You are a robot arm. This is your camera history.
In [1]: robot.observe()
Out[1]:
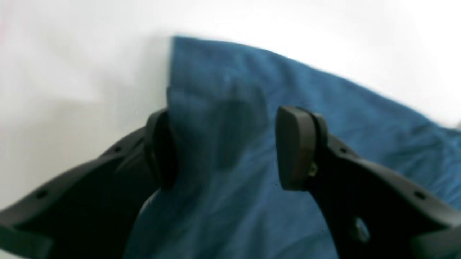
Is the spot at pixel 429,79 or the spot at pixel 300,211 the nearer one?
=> That's the spot at pixel 300,211.
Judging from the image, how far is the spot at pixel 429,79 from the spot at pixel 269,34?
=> About 159 mm.
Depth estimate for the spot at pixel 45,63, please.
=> I'd estimate 103 mm.
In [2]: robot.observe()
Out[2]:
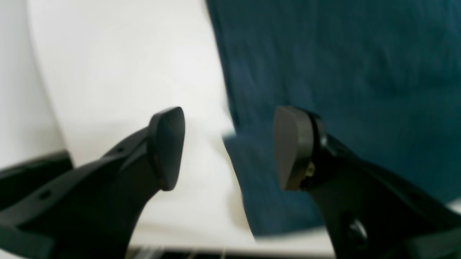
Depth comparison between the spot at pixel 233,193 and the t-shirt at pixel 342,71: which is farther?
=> Farther: the spot at pixel 233,193
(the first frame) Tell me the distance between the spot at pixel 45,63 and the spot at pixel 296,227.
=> I'd say 180 mm.
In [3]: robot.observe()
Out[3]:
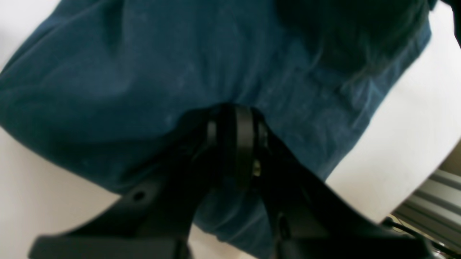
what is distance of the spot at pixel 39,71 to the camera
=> 84 mm or so.
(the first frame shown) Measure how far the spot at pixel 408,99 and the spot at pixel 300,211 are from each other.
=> The distance is about 139 mm.
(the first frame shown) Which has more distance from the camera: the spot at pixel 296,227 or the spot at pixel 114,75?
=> That would be the spot at pixel 296,227.
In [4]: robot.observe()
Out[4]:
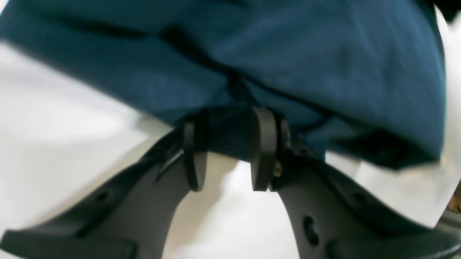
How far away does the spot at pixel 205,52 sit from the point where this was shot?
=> Looks like 100 mm.
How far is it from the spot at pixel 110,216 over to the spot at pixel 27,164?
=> Approximately 77 mm.
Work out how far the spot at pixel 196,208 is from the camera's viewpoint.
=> 117 mm.
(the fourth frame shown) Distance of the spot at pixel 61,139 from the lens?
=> About 94 mm from the camera.
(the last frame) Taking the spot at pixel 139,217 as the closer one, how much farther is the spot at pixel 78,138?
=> Just about 33 mm.
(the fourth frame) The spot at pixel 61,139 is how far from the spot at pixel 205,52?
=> Estimated: 83 mm.
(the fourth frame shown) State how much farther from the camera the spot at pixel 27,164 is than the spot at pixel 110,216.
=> 40 mm, approximately.
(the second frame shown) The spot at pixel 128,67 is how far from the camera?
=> Somewhere near 238 mm.
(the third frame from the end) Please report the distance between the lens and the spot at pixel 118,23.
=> That's 232 mm.
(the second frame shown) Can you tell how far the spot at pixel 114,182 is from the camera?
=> About 66 mm.
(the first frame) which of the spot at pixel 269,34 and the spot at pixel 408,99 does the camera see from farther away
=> Looks like the spot at pixel 408,99.
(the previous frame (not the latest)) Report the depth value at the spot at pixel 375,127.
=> Somewhere near 157 mm.
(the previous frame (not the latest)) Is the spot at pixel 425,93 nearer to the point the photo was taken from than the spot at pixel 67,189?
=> no
